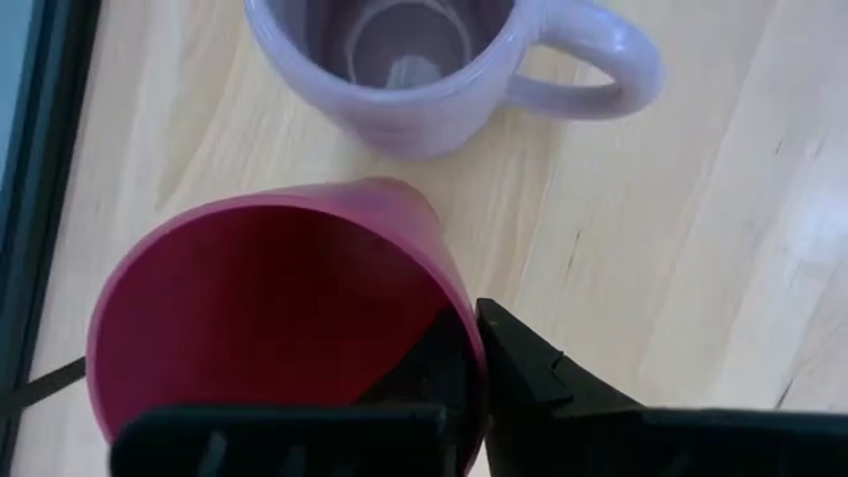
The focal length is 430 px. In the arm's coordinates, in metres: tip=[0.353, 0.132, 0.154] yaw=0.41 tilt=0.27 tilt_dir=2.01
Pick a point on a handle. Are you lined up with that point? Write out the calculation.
Handle: pixel (584, 31)
Where the gripper would land: (447, 254)
Gap right in the picture ≈ 0.032 m
Gap up in the picture ≈ 0.074 m
Picture right, in the arm's axes = (cos(yaw), sin(yaw)) = (cos(0.41), sin(0.41)) = (0.917, 0.399)
Picture up, in the arm's axes = (-sin(yaw), cos(yaw)) = (-0.399, 0.917)
Move = gap right × picture right + gap up × picture up = 0.032 × (0.917, 0.399) + 0.074 × (-0.399, 0.917) = (0.000, 0.081) m
Target = tip + move = (0.353, 0.132) + (0.000, 0.081) = (0.353, 0.213) m
Distance to move = √(0.000² + 0.081²) = 0.081 m
Lined up (within 0.02 m)? 0.081 ≥ 0.02, so no
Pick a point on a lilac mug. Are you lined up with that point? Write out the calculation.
Lilac mug: pixel (402, 65)
Where the gripper would land: (447, 254)
Gap right in the picture ≈ -0.026 m
Gap up in the picture ≈ 0.111 m
Picture right, in the arm's axes = (cos(yaw), sin(yaw)) = (cos(0.41), sin(0.41)) = (0.917, 0.399)
Picture up, in the arm's axes = (-sin(yaw), cos(yaw)) = (-0.399, 0.917)
Move = gap right × picture right + gap up × picture up = -0.026 × (0.917, 0.399) + 0.111 × (-0.399, 0.917) = (-0.068, 0.091) m
Target = tip + move = (0.353, 0.132) + (-0.068, 0.091) = (0.285, 0.223) m
Distance to move = √((-0.068)² + 0.091²) = 0.114 m
Lined up (within 0.02 m)? 0.114 ≥ 0.02, so no
